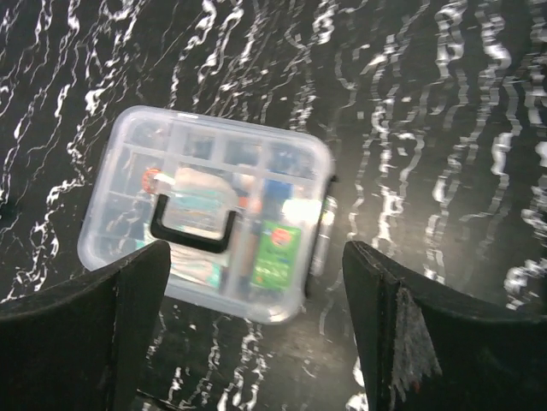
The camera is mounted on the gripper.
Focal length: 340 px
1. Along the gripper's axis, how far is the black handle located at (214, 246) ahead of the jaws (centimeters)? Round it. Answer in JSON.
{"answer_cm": 8}
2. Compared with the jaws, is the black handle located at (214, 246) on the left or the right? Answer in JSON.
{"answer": "left"}
